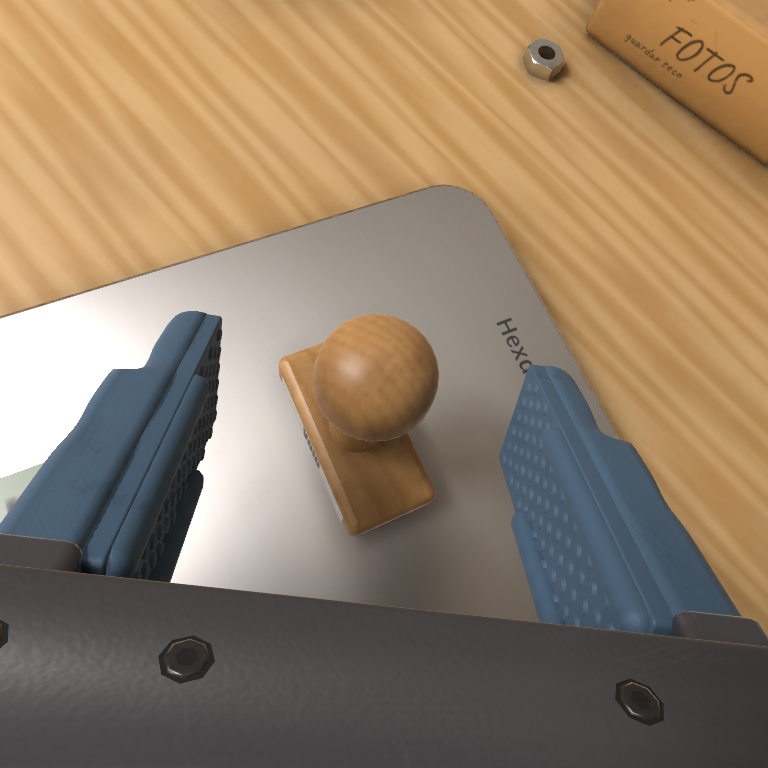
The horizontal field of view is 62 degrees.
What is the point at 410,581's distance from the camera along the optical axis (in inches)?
8.11

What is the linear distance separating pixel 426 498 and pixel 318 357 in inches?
2.64

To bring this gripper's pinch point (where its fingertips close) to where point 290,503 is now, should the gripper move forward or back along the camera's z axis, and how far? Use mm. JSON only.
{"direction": "forward", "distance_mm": 55}

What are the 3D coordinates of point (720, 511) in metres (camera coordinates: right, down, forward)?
(0.131, 0.050, 0.250)

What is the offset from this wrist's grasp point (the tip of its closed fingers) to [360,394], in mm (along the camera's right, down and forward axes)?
(-2, 1, -6)

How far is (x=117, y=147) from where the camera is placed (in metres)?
0.264

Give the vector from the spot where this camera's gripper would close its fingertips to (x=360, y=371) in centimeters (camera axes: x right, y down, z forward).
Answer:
(-0.2, -0.5, -0.6)

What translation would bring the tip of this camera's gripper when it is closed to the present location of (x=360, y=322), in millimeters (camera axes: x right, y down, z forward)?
(-2, -17, 1)

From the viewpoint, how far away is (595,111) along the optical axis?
310mm

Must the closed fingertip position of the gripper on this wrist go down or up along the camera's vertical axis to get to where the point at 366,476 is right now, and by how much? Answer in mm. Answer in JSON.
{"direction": "down", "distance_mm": 27}

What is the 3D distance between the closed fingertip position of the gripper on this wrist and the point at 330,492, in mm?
59

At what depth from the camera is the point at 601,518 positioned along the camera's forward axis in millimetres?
104

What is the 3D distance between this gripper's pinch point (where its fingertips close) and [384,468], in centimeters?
5.2

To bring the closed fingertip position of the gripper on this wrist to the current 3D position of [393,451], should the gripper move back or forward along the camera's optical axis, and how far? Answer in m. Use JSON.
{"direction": "forward", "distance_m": 0.048}

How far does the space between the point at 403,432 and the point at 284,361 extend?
0.064 m

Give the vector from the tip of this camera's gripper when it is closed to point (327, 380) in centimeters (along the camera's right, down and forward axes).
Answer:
(-1.0, -0.3, -0.3)

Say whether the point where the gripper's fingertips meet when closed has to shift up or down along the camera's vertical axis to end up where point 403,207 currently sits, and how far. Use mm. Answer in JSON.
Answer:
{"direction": "up", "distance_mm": 72}

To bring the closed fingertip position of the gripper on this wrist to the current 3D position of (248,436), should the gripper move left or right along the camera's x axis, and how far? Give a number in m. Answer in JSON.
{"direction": "left", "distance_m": 0.042}

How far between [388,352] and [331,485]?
0.216ft

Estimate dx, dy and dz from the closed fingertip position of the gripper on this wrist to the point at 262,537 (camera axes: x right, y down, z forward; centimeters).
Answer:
(-3.5, 4.7, 5.0)
